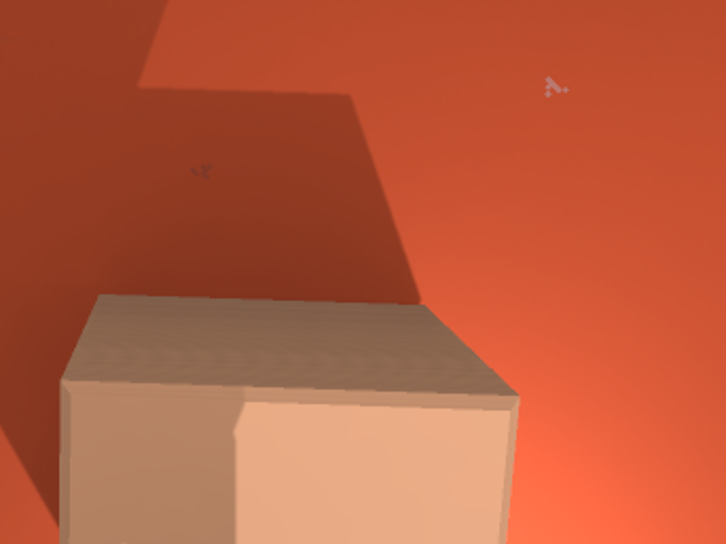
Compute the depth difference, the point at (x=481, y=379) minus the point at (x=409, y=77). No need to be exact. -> -4cm
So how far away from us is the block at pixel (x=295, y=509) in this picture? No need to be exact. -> 12cm
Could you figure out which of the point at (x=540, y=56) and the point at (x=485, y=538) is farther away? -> The point at (x=540, y=56)
